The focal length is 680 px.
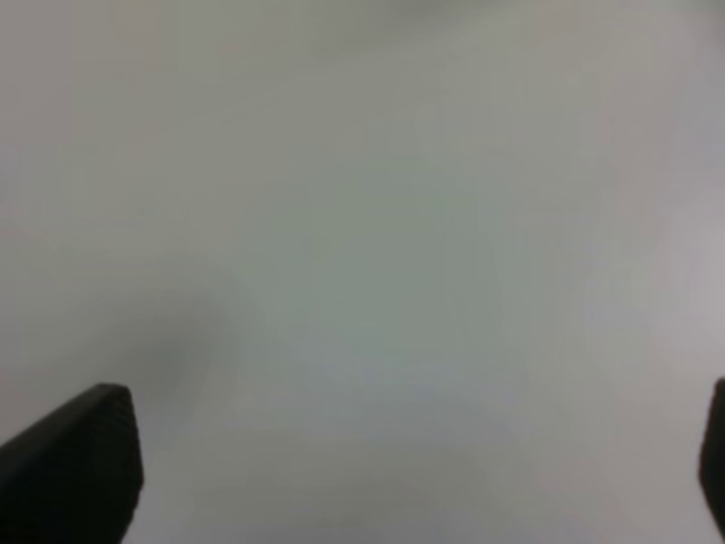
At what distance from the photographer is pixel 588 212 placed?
0.270 meters

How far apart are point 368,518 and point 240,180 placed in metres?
0.135

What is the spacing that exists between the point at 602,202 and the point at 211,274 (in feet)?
0.505

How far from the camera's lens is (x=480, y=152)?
0.889 ft

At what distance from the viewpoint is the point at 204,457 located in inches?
9.90

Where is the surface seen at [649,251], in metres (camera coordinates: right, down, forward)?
(0.109, -0.010, 0.269)

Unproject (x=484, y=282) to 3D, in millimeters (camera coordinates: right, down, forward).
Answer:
(44, 3, 265)

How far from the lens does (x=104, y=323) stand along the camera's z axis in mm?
256

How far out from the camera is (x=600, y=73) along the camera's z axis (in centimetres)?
27.7

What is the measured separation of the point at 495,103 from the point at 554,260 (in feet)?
0.217

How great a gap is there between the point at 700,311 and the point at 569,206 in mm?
64

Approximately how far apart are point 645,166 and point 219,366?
0.599ft

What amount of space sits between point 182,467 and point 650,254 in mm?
194

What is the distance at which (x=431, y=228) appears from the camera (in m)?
0.266

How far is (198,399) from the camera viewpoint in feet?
0.833

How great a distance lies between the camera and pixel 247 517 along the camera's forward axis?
0.250m

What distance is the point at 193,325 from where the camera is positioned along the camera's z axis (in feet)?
0.844

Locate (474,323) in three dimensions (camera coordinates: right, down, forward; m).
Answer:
(0.040, 0.018, 0.262)
